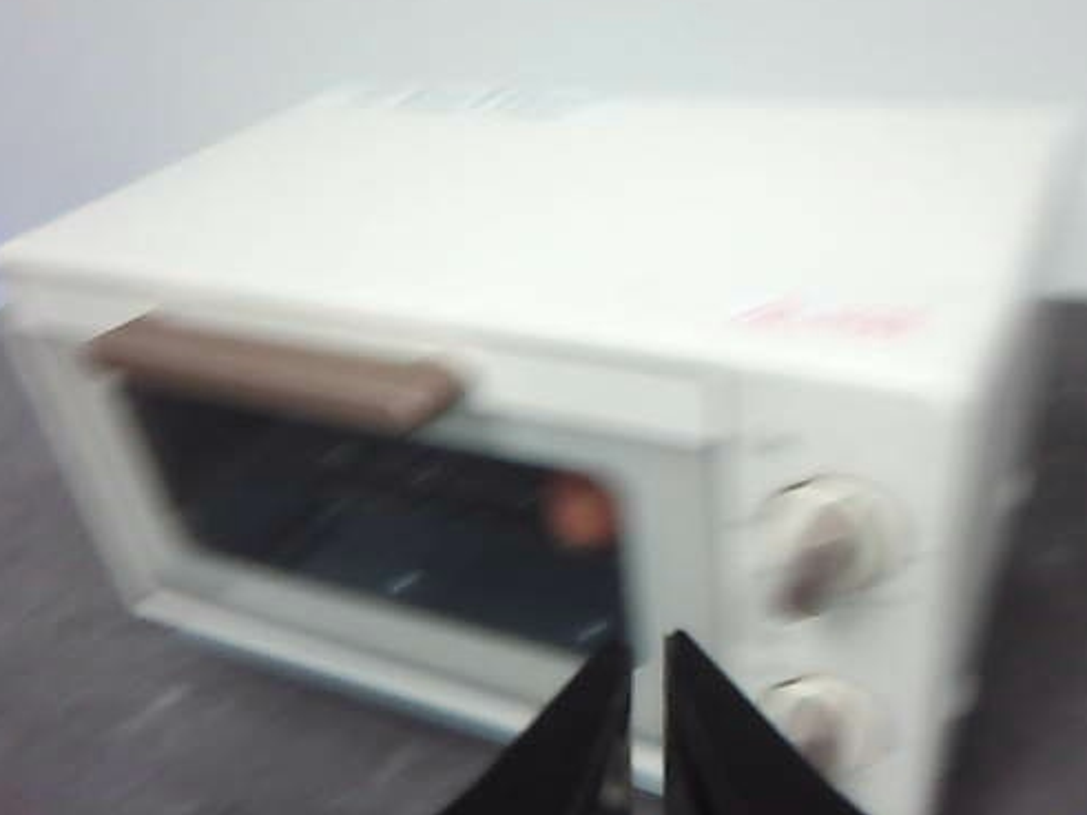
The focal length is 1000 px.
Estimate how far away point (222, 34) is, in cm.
81.4
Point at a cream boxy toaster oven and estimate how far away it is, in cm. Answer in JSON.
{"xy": [430, 395], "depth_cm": 28.6}
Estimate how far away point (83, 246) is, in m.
0.360
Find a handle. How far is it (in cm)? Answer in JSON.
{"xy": [311, 384], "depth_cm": 29.0}
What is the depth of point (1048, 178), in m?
0.338
